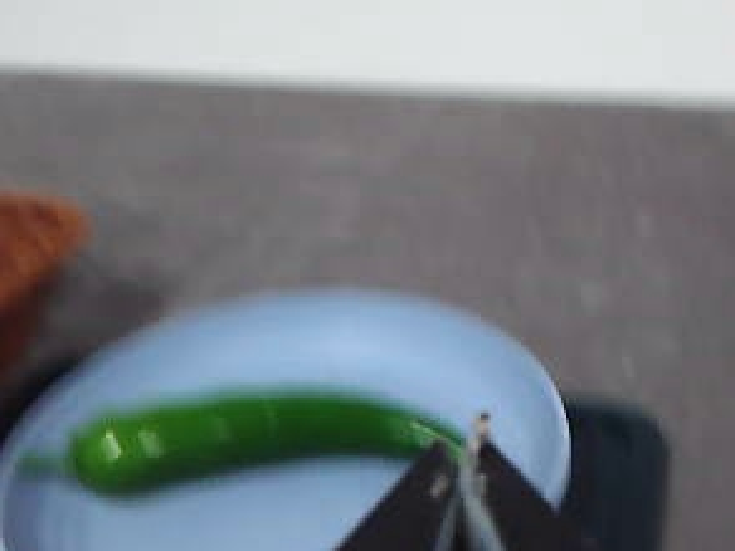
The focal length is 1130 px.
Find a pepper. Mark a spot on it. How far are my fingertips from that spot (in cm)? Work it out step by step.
Where the fingertips would meet: pixel (459, 472), depth ≈ 13.4 cm
Pepper: pixel (192, 439), depth ≈ 40.1 cm
Forward = object depth - fingertip depth = 40.1 - 13.4 = 26.7 cm
Right of the fingertips ≈ -9.5 cm
Down from the fingertips ≈ 4.0 cm
Distance = √(forward² + right² + down²) = √(26.7² + (-9.5)² + 4.0²) = 28.6 cm
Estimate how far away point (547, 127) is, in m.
0.726
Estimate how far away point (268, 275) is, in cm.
56.4
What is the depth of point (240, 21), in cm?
79.4
